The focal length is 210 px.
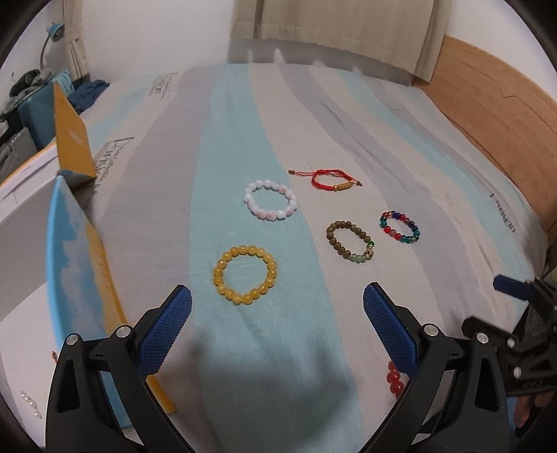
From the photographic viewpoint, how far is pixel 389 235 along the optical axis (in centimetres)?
27.2

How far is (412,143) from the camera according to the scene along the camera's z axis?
516 millimetres

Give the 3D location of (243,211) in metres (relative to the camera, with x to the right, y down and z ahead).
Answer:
(-0.043, -0.022, 0.270)

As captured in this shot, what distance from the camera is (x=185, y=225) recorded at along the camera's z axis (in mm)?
248

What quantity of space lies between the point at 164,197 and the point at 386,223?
1.051 feet

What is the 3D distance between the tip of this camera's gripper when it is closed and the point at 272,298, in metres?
0.082

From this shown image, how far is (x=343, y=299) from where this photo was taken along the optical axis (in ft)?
0.689

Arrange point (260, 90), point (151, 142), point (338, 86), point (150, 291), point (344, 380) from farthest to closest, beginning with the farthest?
point (338, 86)
point (260, 90)
point (151, 142)
point (150, 291)
point (344, 380)

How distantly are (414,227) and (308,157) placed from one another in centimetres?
21.9

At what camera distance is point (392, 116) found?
2.168 feet

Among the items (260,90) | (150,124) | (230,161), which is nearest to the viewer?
(230,161)

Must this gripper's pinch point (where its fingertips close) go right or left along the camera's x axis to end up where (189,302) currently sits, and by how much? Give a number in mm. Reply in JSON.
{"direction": "left", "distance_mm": 47}

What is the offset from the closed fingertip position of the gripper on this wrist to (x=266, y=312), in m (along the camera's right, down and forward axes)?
(-0.010, 0.046, 0.065)

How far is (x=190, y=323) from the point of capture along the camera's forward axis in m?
0.178

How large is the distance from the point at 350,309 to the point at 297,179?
0.205 meters

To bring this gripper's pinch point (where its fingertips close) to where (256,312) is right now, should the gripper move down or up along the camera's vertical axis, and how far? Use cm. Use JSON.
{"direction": "down", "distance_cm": 4.6}

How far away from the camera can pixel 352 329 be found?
191 millimetres

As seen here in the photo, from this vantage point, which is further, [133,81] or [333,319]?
[133,81]

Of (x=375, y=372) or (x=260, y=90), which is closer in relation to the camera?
(x=375, y=372)

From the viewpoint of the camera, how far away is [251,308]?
0.197 metres

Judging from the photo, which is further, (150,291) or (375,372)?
(150,291)

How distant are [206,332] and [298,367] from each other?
0.091 m

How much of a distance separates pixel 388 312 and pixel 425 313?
0.638 ft

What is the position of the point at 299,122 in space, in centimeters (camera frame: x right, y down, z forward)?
(5.7, -26.4, 48.2)

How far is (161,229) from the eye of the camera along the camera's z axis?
9.44 inches

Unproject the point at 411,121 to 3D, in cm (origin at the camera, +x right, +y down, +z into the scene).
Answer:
(56.8, -45.3, 68.6)

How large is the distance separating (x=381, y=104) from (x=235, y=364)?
99.9cm
